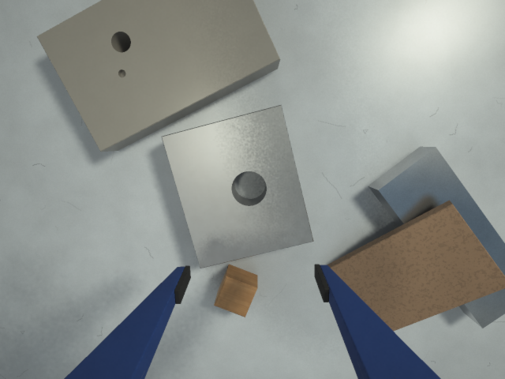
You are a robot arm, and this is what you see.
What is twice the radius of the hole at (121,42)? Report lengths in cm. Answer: 1.3
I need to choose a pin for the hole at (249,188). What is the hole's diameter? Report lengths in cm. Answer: 2.4
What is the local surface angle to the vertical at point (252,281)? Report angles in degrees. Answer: 1
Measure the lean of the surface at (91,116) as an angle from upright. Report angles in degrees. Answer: 90
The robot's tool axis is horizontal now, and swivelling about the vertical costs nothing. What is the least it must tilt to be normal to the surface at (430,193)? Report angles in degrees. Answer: 90
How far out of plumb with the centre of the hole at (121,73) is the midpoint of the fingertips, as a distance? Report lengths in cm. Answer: 14.1
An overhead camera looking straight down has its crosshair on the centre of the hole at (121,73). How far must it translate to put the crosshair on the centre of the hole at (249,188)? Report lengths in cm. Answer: 11.4
